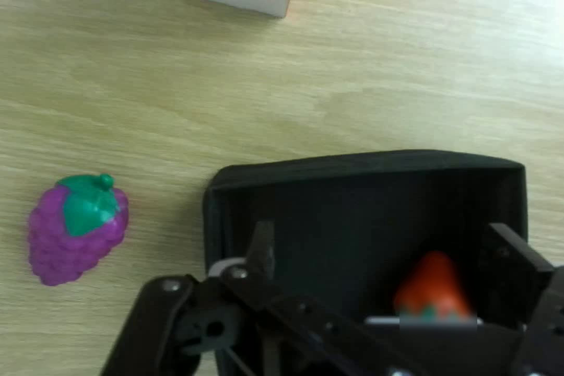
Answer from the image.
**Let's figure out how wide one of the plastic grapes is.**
About 6.2 cm.

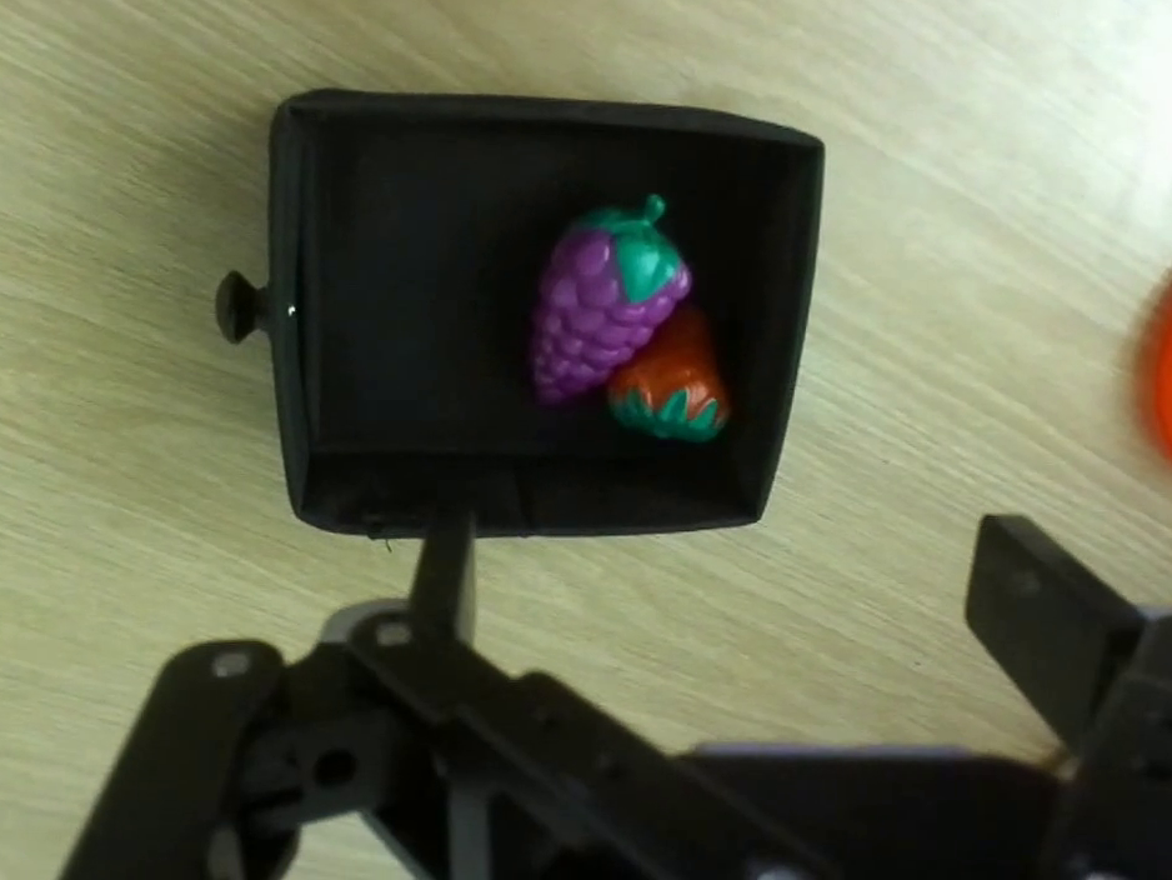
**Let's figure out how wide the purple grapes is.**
About 5.7 cm.

